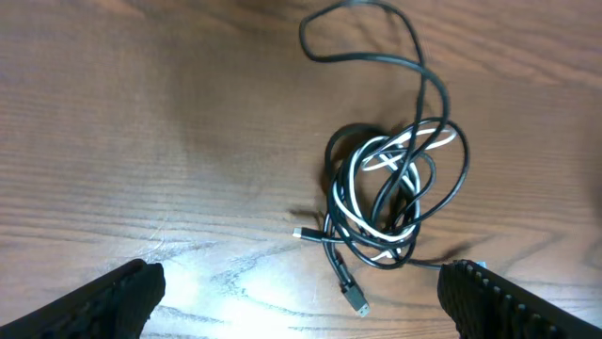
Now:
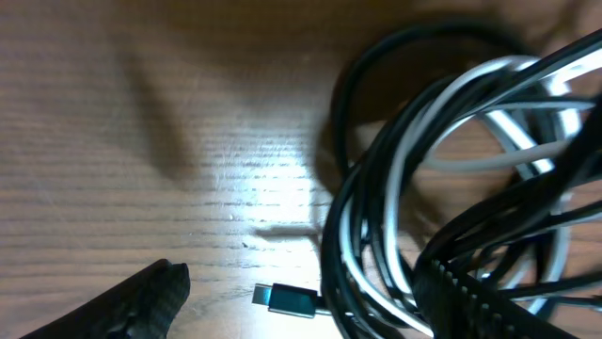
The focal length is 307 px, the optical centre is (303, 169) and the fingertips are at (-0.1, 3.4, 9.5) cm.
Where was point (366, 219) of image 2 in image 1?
[342, 186]
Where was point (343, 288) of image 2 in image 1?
[334, 218]
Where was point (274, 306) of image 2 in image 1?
[303, 235]
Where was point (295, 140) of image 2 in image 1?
[309, 168]
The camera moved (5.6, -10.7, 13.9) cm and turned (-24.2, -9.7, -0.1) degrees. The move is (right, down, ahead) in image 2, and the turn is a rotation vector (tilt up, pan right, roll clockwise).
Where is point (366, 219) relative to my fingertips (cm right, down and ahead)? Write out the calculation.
Same point in image 1: (342, 186)
Lens distortion: small
Without the rotation = (342, 186) rotated by (24.2, 9.7, 0.1) degrees = (402, 49)
Shift in y = 49 - 219 = -170 px
Pixels from centre = 49 - 169 = -120 px
Depth = (focal length · move down - pixels from centre · move ahead) / shift = (307 · (-10.7) - (-120) · 13.9) / (-170) = (-3284.9 - (-1668)) / (-170) = -1616.9 / (-170) = 9.5 cm
Right of the camera = (x - centre x) · depth / focal length = (366 - 303) · 9.5 / 307 = 1.9 cm
Down from the camera = (y - centre y) · depth / focal length = (219 - 169) · 9.5 / 307 = 1.5 cm
Offset = (right, down, depth) - fingertips = (1.9, 1.5, 9.5) - (-0.1, 3.4, 9.5) = (2.0, -1.9, 0.0) cm
Between the fingers? maybe
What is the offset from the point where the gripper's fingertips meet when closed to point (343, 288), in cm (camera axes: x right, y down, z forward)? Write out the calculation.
Same point in image 1: (334, 218)
Lens distortion: small
Without the rotation = (334, 218) rotated by (24.2, 9.7, 0.1) degrees = (390, 85)
Shift in y = 85 - 288 = -203 px
Pixels from centre = 85 - 169 = -84 px
Depth = (focal length · move down - pixels from centre · move ahead) / shift = (307 · (-10.7) - (-84) · 13.9) / (-203) = (-3284.9 - (-1167.6)) / (-203) = -2117.3 / (-203) = 10.4 cm
Right of the camera = (x - centre x) · depth / focal length = (343 - 303) · 10.4 / 307 = 1.4 cm
Down from the camera = (y - centre y) · depth / focal length = (288 - 169) · 10.4 / 307 = 4.0 cm
Offset = (right, down, depth) - fingertips = (1.4, 4.0, 10.4) - (-0.1, 3.4, 9.5) = (1.5, 0.6, 0.9) cm
Between the fingers? yes
